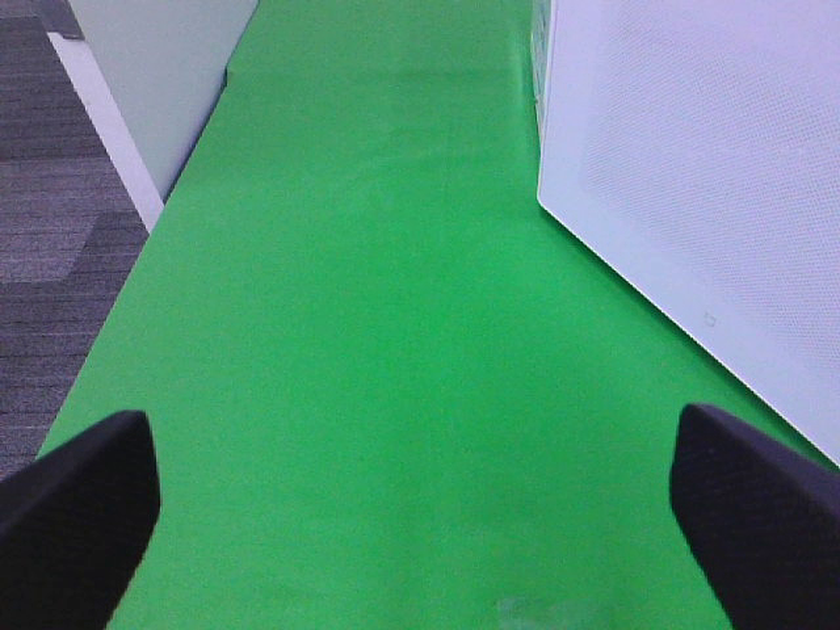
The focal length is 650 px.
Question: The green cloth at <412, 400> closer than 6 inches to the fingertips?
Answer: no

